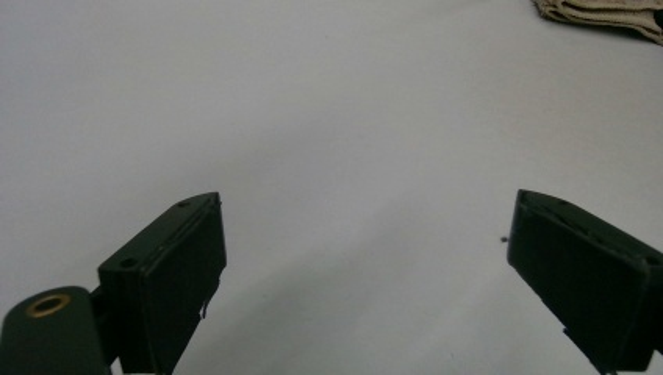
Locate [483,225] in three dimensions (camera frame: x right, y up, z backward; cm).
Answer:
(6.8, -1.7, -15.0)

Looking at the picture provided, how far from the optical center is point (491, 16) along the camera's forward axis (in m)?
0.272

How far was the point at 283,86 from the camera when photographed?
0.195 meters

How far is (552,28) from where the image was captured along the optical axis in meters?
0.269

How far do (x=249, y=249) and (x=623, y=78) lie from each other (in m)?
0.276

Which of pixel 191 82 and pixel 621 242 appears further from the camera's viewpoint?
pixel 191 82

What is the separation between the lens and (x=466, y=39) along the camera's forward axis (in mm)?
246

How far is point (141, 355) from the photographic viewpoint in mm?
60

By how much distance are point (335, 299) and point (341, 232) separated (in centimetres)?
2.9

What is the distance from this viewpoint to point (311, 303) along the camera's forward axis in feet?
0.402

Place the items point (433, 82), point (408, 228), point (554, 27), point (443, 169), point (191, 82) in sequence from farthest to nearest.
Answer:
1. point (554, 27)
2. point (433, 82)
3. point (191, 82)
4. point (443, 169)
5. point (408, 228)

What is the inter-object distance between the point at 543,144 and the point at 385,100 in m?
0.090

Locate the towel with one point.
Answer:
[605,13]

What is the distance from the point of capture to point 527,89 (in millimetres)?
216

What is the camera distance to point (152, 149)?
0.159 m

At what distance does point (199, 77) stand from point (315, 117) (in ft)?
0.238

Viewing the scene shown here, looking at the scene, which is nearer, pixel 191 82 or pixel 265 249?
pixel 265 249

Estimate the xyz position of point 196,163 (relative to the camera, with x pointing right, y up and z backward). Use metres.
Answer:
(-0.062, 0.011, -0.156)
